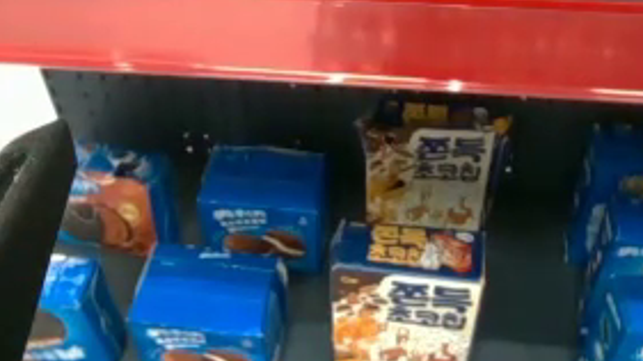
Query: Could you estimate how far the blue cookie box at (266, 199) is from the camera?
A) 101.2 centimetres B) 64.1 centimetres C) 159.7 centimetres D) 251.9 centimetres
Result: B
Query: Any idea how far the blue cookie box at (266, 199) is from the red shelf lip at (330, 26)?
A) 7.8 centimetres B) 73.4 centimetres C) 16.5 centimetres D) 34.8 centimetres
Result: D
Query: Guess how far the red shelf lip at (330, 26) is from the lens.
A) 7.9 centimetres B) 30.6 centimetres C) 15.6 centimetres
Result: B
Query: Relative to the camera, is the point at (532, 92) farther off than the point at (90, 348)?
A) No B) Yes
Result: A
